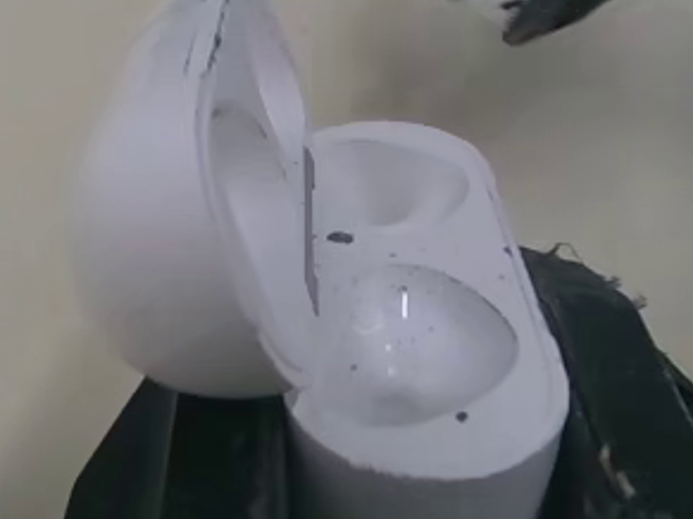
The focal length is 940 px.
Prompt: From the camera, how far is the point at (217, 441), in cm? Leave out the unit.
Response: 6.5

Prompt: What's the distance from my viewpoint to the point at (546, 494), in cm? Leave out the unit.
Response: 6.9

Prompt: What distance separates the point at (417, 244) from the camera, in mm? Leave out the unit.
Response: 79

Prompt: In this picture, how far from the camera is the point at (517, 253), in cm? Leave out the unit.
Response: 7.8

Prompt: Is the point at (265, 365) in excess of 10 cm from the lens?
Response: no

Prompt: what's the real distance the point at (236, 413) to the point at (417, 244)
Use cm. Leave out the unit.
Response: 2.2

